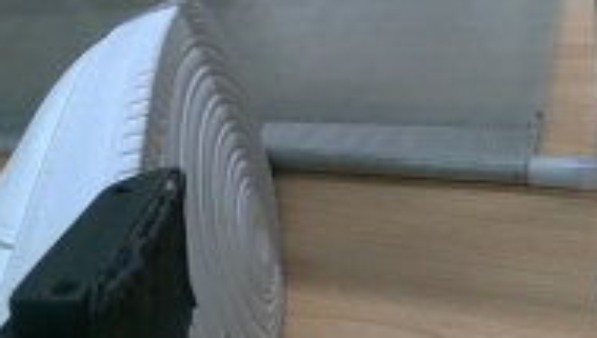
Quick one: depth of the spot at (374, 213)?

0.265 m

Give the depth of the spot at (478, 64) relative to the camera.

0.306 m

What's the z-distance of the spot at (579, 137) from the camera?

0.260 m

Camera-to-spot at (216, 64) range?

0.225 m

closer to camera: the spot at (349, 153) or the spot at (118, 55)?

the spot at (118, 55)

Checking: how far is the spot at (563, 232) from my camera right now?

0.233 m

